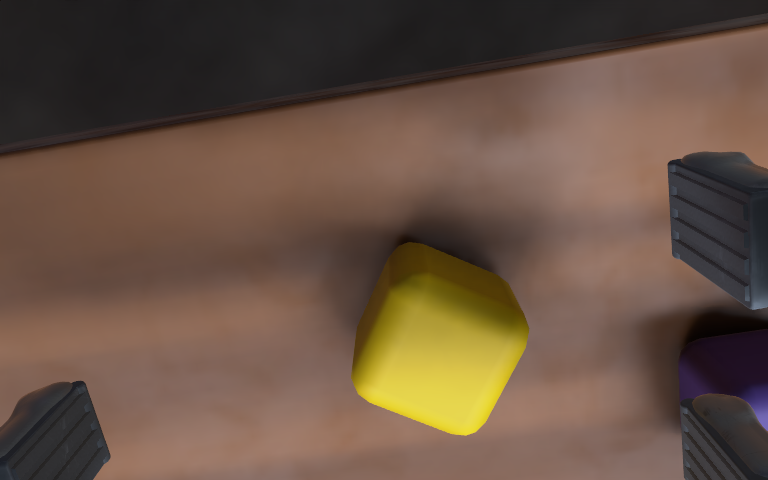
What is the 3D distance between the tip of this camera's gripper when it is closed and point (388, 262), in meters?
0.050

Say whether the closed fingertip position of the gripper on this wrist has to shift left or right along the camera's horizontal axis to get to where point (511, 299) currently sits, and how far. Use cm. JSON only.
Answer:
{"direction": "right", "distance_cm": 3.6}

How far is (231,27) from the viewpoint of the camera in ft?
3.037

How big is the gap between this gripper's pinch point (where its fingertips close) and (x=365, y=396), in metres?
0.031

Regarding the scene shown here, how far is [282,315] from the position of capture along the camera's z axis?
0.207 m

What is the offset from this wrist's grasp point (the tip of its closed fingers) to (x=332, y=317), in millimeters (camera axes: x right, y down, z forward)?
(-15, -5, 63)

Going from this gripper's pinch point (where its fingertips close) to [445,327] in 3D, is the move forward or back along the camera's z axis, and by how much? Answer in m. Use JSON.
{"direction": "forward", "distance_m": 0.020}

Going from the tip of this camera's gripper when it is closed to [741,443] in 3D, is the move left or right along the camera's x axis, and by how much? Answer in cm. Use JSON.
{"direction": "right", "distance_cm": 7.0}

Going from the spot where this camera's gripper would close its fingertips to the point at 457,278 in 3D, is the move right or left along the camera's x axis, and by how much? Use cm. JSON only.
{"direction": "right", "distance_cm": 2.1}

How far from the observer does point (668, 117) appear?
18.8cm

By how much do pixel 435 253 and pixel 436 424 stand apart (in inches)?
1.86

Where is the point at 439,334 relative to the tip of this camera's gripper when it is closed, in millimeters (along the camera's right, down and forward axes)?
(15, -6, 21)

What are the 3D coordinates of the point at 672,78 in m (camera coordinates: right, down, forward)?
(0.082, -0.046, 0.185)

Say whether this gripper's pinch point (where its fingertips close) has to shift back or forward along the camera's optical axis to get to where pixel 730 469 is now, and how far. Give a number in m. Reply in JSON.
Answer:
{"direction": "back", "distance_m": 0.021}

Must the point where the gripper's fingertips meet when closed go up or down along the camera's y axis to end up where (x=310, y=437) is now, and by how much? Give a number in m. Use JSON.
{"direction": "down", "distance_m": 0.037}

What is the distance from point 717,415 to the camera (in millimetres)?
135

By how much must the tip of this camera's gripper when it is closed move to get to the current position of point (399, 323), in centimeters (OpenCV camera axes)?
(0.5, -0.9, 2.1)

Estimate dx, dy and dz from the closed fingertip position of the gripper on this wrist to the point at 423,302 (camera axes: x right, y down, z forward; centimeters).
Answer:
(1.1, -1.4, 1.9)

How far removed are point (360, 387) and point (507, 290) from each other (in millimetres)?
49

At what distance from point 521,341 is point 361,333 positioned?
44 millimetres
